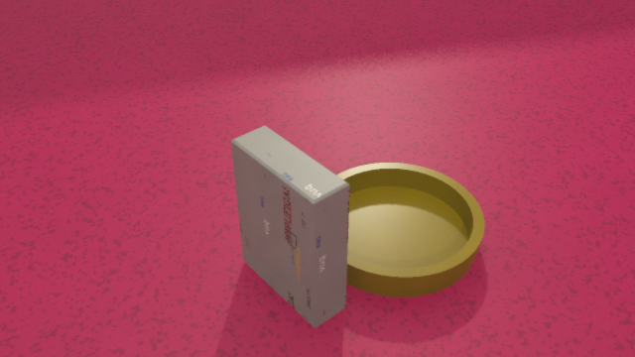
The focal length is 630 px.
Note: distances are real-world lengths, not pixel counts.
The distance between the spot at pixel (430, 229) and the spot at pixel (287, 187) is 3.6 in.
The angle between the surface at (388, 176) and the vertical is 5 degrees.
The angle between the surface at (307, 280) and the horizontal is 90 degrees.
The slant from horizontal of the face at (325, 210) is 90 degrees.
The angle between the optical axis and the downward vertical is 52 degrees.
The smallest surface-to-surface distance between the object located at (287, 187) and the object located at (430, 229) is 0.3 in.
